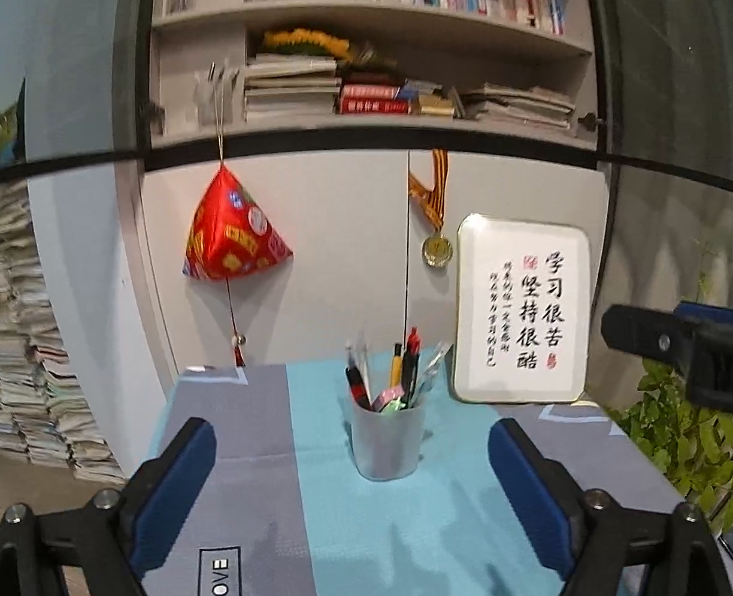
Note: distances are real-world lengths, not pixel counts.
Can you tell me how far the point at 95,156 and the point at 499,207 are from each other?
0.756 metres

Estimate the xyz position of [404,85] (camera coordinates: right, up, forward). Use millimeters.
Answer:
(93, 511, 774)

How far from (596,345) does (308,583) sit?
40.31 inches

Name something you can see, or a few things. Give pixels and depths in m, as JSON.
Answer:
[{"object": "framed calligraphy board", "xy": [526, 320], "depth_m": 0.449}, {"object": "medal", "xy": [437, 248], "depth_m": 0.729}, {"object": "translucent white pen cup", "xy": [389, 440], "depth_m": 0.317}, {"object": "red hanging ornament", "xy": [235, 236], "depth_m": 0.535}]

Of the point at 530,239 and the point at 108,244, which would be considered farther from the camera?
the point at 108,244

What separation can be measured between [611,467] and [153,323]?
2.701ft

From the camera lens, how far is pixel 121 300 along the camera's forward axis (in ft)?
1.967

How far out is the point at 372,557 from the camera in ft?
0.837

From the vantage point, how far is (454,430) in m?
0.408

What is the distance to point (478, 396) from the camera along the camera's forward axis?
17.73 inches

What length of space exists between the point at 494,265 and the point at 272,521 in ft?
1.292

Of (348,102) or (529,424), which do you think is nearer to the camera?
(529,424)

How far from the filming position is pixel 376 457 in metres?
0.326

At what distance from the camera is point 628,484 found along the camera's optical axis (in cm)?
29.3

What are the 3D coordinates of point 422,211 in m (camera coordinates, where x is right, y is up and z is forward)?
(0.111, 0.172, 0.708)

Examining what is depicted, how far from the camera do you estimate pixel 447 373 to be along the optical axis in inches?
20.43

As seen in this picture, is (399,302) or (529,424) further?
(399,302)

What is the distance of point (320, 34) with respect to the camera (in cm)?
61.9
